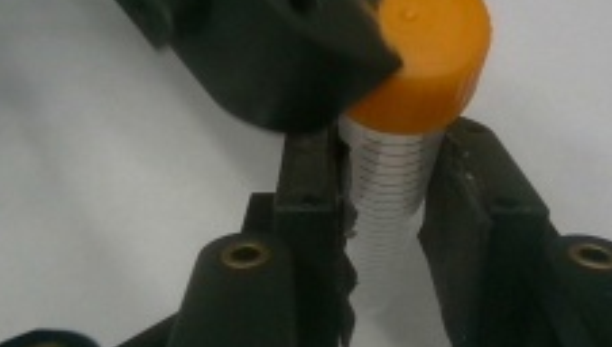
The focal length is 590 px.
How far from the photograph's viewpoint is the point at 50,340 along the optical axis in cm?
6.4

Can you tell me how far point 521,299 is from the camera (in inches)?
3.08

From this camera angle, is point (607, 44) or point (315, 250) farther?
point (607, 44)

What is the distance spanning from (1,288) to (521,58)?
22.5cm

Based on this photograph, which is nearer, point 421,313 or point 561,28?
point 421,313

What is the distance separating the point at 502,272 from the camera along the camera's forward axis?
77 mm

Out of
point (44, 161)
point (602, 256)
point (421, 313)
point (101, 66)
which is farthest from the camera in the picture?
point (101, 66)

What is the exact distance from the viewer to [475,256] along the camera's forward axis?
7.7cm

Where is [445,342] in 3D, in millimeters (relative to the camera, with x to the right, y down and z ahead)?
(46, 55, 196)

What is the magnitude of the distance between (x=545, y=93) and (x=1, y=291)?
22.2 cm

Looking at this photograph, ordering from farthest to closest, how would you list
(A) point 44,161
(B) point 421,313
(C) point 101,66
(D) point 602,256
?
(C) point 101,66, (A) point 44,161, (B) point 421,313, (D) point 602,256

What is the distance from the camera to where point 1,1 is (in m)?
0.278

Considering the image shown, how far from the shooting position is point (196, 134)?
23.9 cm

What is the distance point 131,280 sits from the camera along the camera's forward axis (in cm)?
20.8

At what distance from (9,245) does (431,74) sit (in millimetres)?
193

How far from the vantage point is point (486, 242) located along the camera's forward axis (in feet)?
0.246

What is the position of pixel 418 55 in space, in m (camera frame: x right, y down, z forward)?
(0.014, -0.015, 0.072)

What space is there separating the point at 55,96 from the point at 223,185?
8.6 cm

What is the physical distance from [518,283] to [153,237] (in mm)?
163

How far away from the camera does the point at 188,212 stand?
0.221m

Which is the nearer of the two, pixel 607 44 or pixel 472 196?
pixel 472 196

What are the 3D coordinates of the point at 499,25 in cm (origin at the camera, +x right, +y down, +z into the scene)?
(9.0, -6.8, 26.6)
